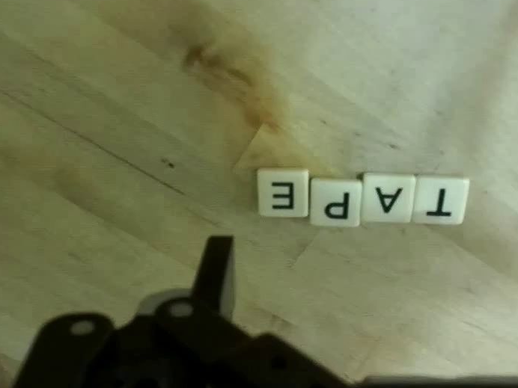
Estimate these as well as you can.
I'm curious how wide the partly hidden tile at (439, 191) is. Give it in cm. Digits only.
1.9
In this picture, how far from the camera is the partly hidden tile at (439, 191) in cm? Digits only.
19.9
